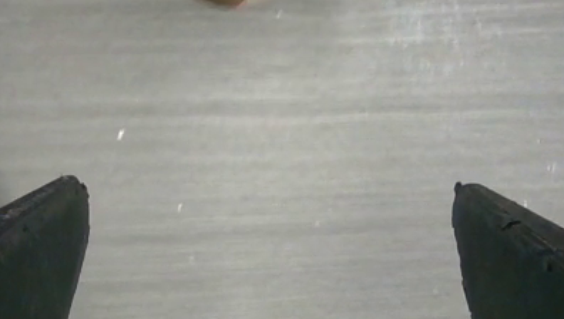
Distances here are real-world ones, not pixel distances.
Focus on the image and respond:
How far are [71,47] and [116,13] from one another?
24mm

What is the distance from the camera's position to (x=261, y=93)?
0.899ft

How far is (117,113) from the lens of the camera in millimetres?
271

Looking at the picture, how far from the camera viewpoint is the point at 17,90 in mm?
260

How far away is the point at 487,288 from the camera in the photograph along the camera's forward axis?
4.91 inches

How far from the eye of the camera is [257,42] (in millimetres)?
264

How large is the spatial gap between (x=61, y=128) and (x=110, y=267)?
7.5 cm

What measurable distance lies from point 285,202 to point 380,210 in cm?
4.8

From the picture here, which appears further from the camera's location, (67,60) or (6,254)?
(67,60)

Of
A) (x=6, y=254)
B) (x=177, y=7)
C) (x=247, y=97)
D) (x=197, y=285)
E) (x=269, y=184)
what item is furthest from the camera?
(x=197, y=285)

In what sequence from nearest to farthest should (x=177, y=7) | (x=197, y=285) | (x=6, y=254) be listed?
1. (x=6, y=254)
2. (x=177, y=7)
3. (x=197, y=285)

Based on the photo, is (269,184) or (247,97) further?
(269,184)

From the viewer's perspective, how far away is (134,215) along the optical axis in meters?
0.29

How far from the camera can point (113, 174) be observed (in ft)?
0.93

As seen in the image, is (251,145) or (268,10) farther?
(251,145)

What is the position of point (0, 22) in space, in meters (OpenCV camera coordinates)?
(-0.115, -0.056, 0.247)

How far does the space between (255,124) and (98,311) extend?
0.418 ft

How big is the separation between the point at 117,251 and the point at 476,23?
199 mm

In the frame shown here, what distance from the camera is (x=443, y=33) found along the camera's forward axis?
0.891ft

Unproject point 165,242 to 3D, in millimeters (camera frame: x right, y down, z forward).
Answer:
(-57, 40, 303)

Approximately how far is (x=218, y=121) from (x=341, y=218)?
80 mm

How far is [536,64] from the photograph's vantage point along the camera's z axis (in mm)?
284

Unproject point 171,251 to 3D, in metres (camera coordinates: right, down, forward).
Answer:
(-0.054, 0.044, 0.305)
